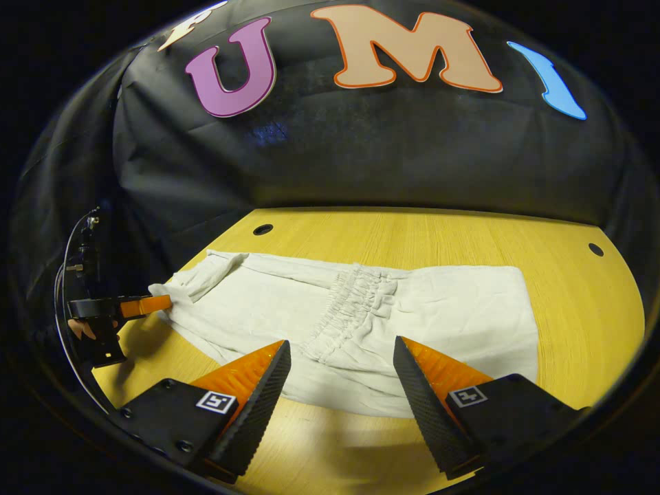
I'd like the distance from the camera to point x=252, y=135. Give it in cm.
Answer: Approx. 44.5 cm.
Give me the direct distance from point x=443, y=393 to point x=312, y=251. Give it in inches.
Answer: Approx. 15.1 in.
